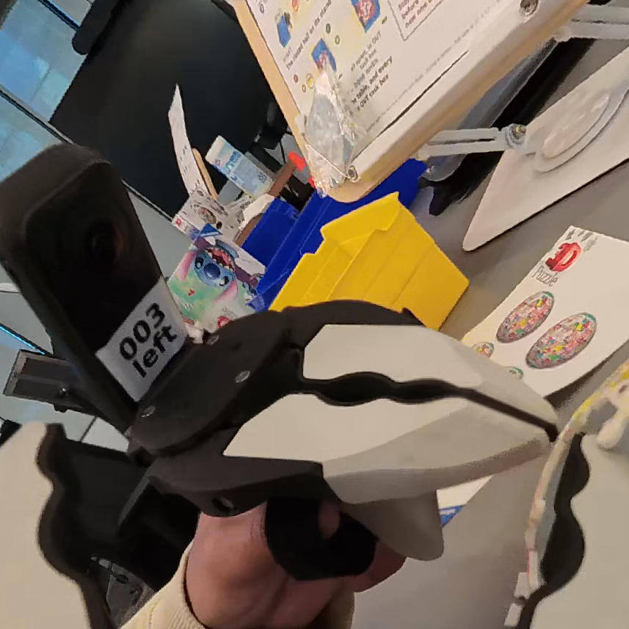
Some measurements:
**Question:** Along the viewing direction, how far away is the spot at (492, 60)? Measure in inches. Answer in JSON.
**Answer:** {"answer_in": 16}

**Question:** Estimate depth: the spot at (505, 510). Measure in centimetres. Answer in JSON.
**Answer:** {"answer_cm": 31}

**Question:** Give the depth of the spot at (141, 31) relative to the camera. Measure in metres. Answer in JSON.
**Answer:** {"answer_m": 3.79}

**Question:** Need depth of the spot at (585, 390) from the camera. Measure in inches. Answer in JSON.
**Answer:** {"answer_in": 13}

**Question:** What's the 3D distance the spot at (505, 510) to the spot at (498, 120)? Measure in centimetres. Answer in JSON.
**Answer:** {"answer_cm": 53}

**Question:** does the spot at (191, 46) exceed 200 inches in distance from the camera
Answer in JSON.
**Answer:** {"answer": false}

